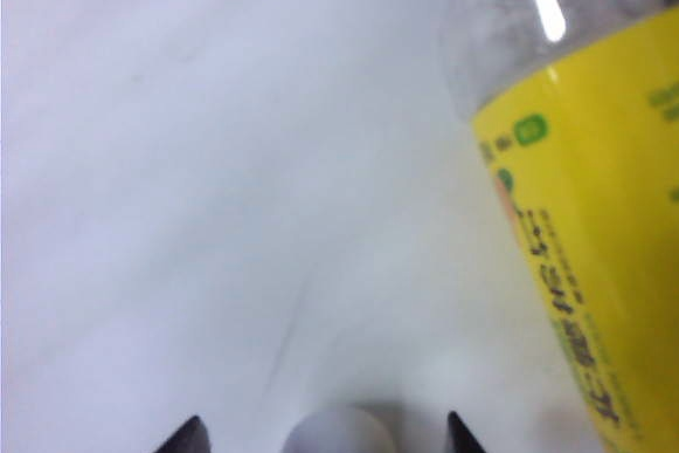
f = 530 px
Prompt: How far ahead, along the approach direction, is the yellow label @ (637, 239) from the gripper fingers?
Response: 0.2 in.

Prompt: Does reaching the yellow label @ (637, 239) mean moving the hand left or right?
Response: Right.

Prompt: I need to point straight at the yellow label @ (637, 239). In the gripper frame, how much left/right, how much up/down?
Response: Right by 1.9 in, up by 1.4 in.

